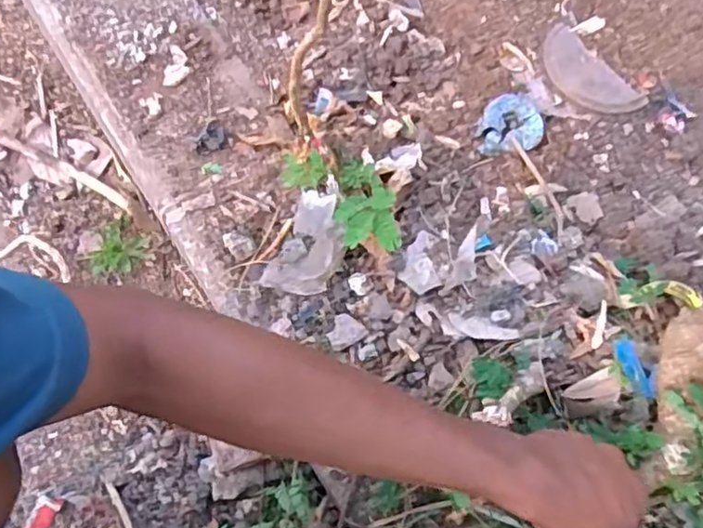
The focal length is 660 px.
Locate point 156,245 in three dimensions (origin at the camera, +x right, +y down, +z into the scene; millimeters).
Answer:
(-203, -19, 671)

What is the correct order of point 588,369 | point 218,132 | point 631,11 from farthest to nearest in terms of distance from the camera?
point 631,11
point 218,132
point 588,369

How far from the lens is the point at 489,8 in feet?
2.33

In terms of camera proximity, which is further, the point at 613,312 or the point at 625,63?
the point at 625,63

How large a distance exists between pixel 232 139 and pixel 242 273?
139mm

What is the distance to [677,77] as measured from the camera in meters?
0.69

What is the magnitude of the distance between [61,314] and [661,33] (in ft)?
2.18

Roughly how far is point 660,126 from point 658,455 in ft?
1.07

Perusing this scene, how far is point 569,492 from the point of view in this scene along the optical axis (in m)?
0.38

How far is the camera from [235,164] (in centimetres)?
61.9

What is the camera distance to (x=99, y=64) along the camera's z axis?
2.137 feet

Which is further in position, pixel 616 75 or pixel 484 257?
pixel 616 75

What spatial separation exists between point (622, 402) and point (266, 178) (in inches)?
13.97

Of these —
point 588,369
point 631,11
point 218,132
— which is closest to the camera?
point 588,369

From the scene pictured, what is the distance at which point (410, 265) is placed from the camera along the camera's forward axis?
0.55 meters

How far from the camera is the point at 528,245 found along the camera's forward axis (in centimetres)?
58.0

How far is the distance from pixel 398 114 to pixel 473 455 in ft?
1.19

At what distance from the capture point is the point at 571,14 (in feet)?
2.27

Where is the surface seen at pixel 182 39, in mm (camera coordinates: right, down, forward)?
(-176, -233, 663)

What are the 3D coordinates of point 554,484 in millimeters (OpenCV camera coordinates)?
(113, 123, 380)

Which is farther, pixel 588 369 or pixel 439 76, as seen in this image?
pixel 439 76

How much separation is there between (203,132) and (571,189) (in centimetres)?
35.3

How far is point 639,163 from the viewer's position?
0.63 metres
